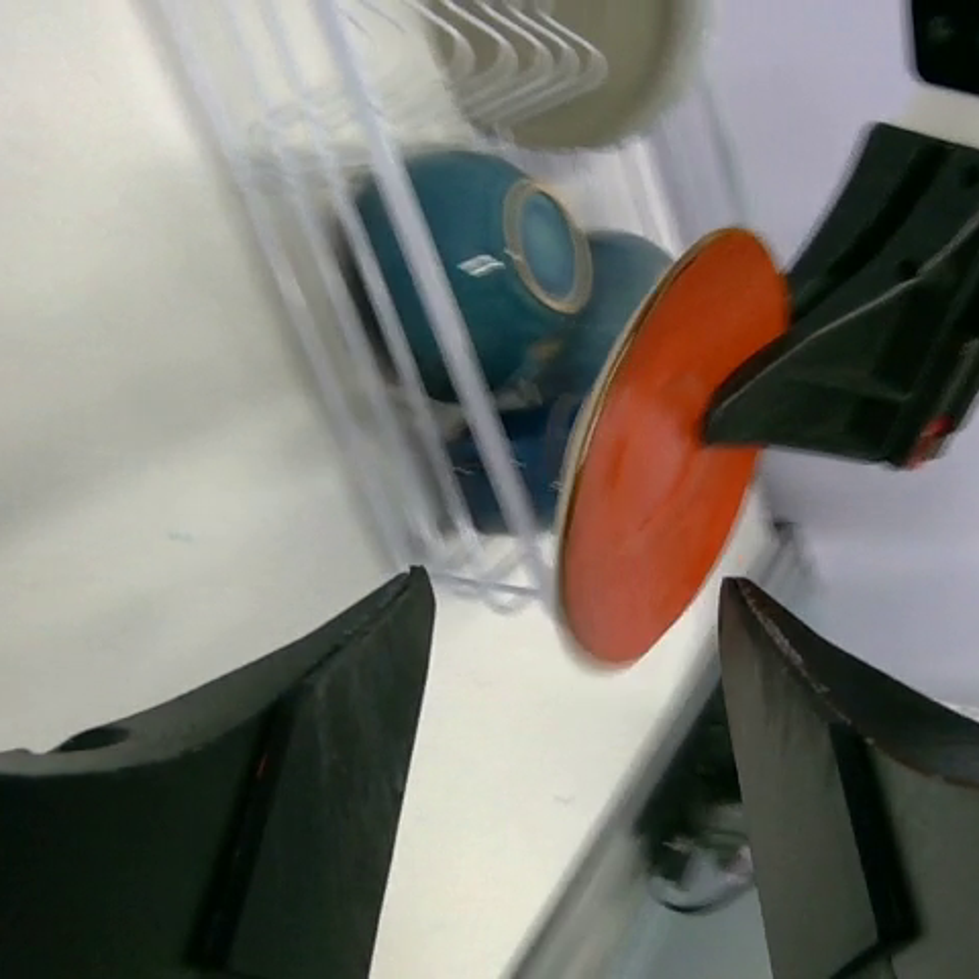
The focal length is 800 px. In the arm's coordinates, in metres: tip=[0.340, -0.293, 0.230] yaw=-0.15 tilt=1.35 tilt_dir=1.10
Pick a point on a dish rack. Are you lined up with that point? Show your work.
Dish rack: at (315, 92)
Where the gripper would land if lowered vertically: (75, 649)
Gap right in the picture ≈ 0.048 m
Gap up in the picture ≈ 0.268 m
Picture right, in the arm's axes = (cos(yaw), sin(yaw)) = (cos(-0.15), sin(-0.15)) = (0.989, -0.149)
Picture up, in the arm's axes = (-sin(yaw), cos(yaw)) = (0.149, 0.989)
Move = gap right × picture right + gap up × picture up = 0.048 × (0.989, -0.149) + 0.268 × (0.149, 0.989) = (0.087, 0.258) m
Target = tip + move = (0.340, -0.293) + (0.087, 0.258) = (0.427, -0.035) m
Length of the move = √(0.087² + 0.258²) = 0.272 m
Lined up (within 0.02 m)? 0.272 ≥ 0.02, so no
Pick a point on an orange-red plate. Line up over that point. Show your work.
Orange-red plate: at (651, 504)
Where the gripper would land if lowered vertically: (75, 649)
Gap right in the picture ≈ 0.059 m
Gap up in the picture ≈ 0.035 m
Picture right, in the arm's axes = (cos(yaw), sin(yaw)) = (cos(-0.15), sin(-0.15)) = (0.989, -0.149)
Picture up, in the arm's axes = (-sin(yaw), cos(yaw)) = (0.149, 0.989)
Move = gap right × picture right + gap up × picture up = 0.059 × (0.989, -0.149) + 0.035 × (0.149, 0.989) = (0.064, 0.026) m
Target = tip + move = (0.340, -0.293) + (0.064, 0.026) = (0.404, -0.267) m
Length of the move = √(0.064² + 0.026²) = 0.069 m
Lined up to begin with (within 0.02 m)? 0.069 ≥ 0.02, so no
